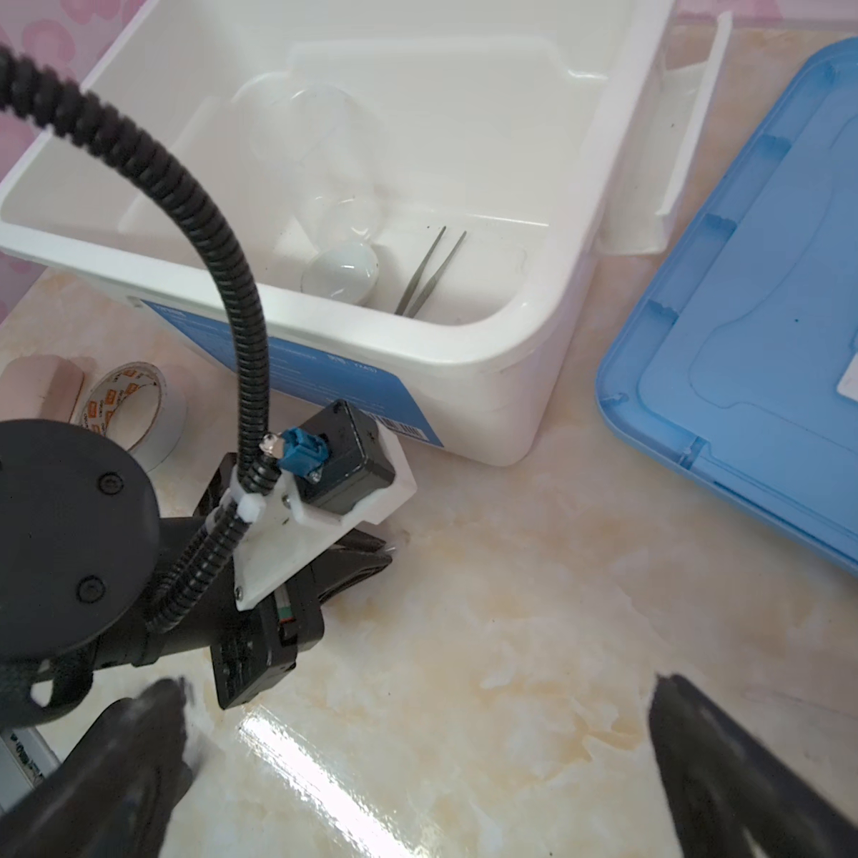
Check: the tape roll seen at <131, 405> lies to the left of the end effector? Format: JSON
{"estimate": true}
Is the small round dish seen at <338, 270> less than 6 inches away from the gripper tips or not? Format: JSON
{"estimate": false}
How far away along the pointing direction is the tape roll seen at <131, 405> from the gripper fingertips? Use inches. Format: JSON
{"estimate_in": 13.0}
